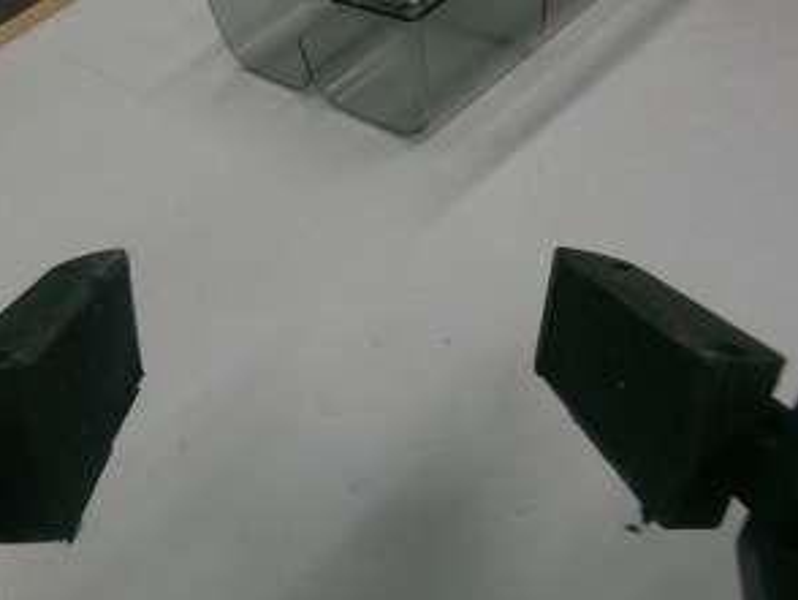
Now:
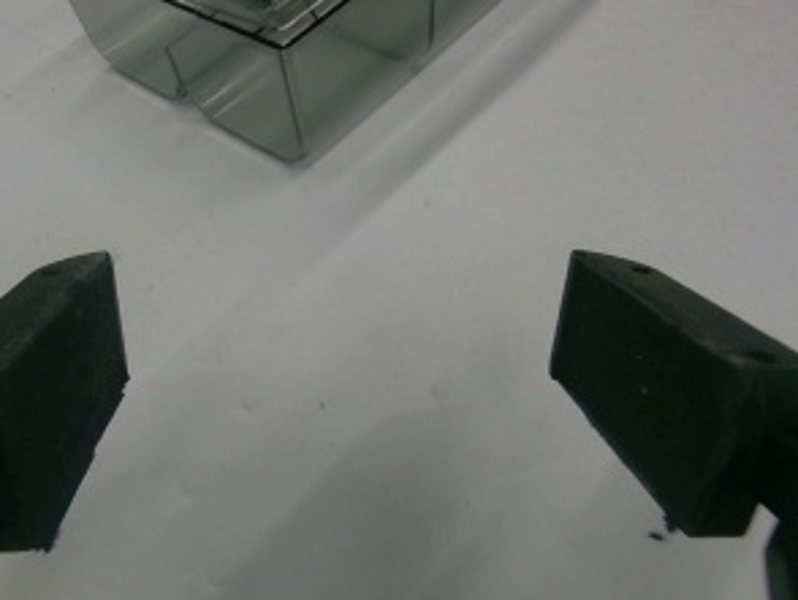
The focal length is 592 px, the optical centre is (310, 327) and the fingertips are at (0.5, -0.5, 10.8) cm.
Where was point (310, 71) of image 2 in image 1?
[435, 47]
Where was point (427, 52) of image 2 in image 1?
[537, 37]
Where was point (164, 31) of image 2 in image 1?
[300, 22]
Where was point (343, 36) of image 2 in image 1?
[458, 24]
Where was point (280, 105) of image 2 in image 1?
[407, 78]
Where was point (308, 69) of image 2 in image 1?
[433, 43]
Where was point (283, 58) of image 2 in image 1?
[413, 32]
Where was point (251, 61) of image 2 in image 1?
[383, 39]
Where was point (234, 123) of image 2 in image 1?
[357, 104]
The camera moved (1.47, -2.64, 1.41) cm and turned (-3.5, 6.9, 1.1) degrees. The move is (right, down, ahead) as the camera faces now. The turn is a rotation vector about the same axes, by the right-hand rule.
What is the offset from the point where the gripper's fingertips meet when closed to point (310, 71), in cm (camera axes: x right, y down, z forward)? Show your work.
In image 1: (435, 47)
Lens distortion: small
Corrected for the turn = (435, 47) rotated by (3.5, -6.9, -1.1) degrees = (359, 5)
Parallax in y = 5 - 71 = -66 px
Pixels from centre = 5 - 327 = -322 px
Depth = (focal length · move down - pixels from centre · move ahead) / parallax = (592 · (-2.64) - (-322) · 1.41) / (-66) = (-1562.88 - (-454.02)) / (-66) = -1108.86 / (-66) = 16.8 cm
Right of the camera = (x - centre x) · depth / focal length = (310 - 310) · 16.8 / 592 = 0.0 cm
Down from the camera = (y - centre y) · depth / focal length = (71 - 327) · 16.8 / 592 = -7.3 cm
From the fingertips = (right, down, depth) - fingertips = (0.0, -7.3, 16.8) - (0.5, -0.5, 10.8) = (-0.5, -6.8, 6.0) cm
Between the fingers? no
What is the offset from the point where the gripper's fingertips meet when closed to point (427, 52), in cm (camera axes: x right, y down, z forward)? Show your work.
In image 1: (537, 37)
Lens distortion: small
Corrected for the turn = (537, 37) rotated by (3.5, -6.9, -1.1) degrees = (458, -1)
Parallax in y = -1 - 52 = -53 px
Pixels from centre = -1 - 327 = -328 px
Depth = (focal length · move down - pixels from centre · move ahead) / parallax = (592 · (-2.64) - (-328) · 1.41) / (-53) = (-1562.88 - (-462.48)) / (-53) = -1100.4 / (-53) = 20.8 cm
Right of the camera = (x - centre x) · depth / focal length = (427 - 310) · 20.8 / 592 = 4.1 cm
Down from the camera = (y - centre y) · depth / focal length = (52 - 327) · 20.8 / 592 = -9.7 cm
From the fingertips = (right, down, depth) - fingertips = (4.1, -9.7, 20.8) - (0.5, -0.5, 10.8) = (3.6, -9.2, 10.0) cm
Between the fingers? no
